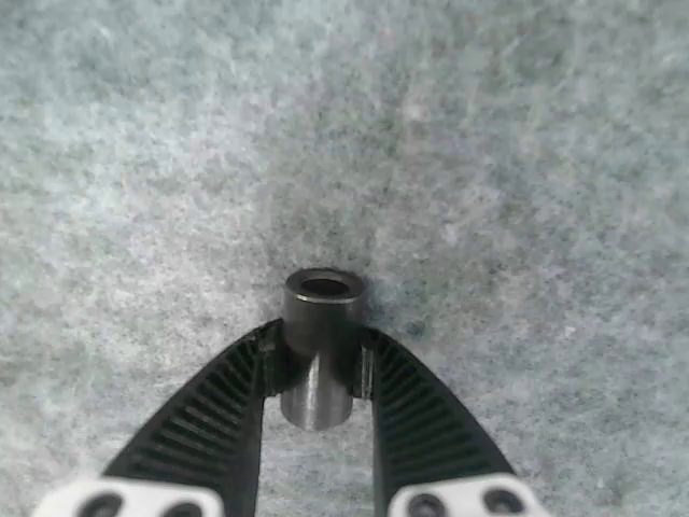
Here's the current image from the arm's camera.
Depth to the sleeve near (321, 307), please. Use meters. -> about 0.102m
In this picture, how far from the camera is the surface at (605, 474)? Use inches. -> about 5.3in
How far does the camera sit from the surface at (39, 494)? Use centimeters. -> about 15.0cm
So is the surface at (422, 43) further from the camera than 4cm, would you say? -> yes
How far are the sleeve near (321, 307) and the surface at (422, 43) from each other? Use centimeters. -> about 5.7cm
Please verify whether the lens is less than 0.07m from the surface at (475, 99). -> no
